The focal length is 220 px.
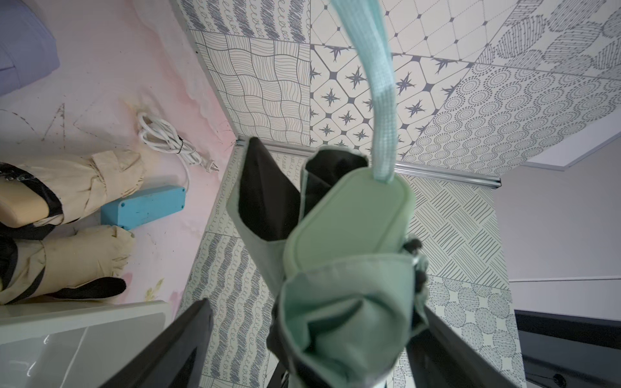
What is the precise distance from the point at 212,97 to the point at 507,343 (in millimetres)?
1025

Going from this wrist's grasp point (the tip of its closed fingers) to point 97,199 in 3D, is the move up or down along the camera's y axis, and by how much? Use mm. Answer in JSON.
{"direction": "up", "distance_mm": 37}

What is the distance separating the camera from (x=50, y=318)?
0.168 m

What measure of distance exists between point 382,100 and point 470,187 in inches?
35.63

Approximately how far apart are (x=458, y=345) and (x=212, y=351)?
2.423 feet

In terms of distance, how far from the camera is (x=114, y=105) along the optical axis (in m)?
0.337

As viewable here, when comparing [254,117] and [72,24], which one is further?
[254,117]

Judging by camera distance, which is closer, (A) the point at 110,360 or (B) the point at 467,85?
(A) the point at 110,360

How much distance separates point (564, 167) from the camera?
2.571 ft

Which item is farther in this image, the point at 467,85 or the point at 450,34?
the point at 467,85

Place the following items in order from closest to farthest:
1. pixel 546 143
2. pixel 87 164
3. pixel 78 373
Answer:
pixel 87 164, pixel 78 373, pixel 546 143

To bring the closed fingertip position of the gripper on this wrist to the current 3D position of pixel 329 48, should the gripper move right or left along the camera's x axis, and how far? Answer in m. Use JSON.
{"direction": "right", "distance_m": 0.050}

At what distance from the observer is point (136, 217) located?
1.222 ft

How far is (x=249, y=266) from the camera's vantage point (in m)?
0.697

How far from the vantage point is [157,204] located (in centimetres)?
41.6

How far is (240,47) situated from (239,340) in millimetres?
725

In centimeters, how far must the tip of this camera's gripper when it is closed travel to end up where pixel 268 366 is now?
65.4

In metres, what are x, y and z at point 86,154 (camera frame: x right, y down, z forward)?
(-0.311, -0.046, 0.309)

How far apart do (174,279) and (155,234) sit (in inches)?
5.93

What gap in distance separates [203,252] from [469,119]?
0.864 meters

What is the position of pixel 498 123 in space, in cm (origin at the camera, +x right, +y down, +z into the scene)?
(49.7, -15.9, 56.1)

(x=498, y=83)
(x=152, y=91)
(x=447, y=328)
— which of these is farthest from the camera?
(x=498, y=83)

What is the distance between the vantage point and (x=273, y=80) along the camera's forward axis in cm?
57.6

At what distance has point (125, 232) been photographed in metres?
0.343

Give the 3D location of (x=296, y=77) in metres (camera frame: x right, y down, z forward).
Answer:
(-0.024, -0.266, 0.555)

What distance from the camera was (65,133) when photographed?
28.1cm

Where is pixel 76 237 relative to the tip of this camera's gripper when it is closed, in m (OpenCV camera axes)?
(-0.296, 0.008, 0.185)
